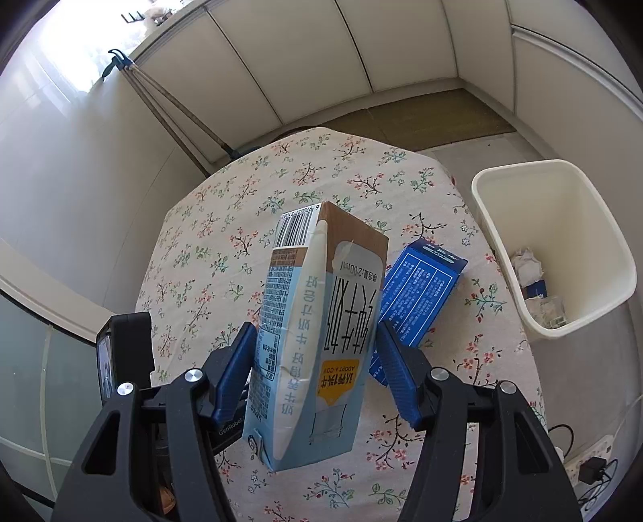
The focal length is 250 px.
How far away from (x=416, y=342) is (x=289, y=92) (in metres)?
1.000

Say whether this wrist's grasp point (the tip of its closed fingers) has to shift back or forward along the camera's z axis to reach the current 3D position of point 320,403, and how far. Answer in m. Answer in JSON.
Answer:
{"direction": "back", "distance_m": 0.038}

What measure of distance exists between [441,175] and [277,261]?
11.38 inches

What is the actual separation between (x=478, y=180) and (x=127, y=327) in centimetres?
38.6

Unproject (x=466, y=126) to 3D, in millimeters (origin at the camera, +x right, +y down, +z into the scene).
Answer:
(536, -498, 661)

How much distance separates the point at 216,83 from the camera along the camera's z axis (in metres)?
0.720

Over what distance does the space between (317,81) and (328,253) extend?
38.93 inches

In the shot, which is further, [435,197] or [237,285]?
[237,285]

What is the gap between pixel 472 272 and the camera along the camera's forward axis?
0.703 ft

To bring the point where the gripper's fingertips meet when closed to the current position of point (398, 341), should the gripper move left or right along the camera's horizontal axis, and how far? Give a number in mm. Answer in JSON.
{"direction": "right", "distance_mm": 33}

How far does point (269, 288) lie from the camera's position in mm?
103

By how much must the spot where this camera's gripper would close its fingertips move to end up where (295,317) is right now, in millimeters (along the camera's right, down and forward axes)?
(-9, -17, -40)

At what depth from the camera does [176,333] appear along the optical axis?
34.2 cm

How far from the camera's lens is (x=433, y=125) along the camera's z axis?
72.0 centimetres

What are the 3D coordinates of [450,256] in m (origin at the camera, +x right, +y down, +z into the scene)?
(0.126, -0.008, 0.210)

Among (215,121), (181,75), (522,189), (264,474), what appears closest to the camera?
(264,474)

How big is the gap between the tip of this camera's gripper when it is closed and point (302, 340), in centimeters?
4.2

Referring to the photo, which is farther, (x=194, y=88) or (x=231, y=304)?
(x=194, y=88)

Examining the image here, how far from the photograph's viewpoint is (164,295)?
40.2cm

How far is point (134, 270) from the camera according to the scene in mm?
581

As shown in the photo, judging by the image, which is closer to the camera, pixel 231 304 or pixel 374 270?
pixel 374 270

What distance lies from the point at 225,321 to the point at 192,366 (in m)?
0.089

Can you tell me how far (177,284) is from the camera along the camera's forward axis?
39.9 cm

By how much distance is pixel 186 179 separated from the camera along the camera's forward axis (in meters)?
0.869

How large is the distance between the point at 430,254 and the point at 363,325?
0.444 ft

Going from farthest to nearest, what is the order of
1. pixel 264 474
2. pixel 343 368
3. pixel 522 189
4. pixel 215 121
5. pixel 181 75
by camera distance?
pixel 215 121 → pixel 181 75 → pixel 522 189 → pixel 264 474 → pixel 343 368

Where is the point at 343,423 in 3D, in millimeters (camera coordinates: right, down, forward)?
(13, 74, 99)
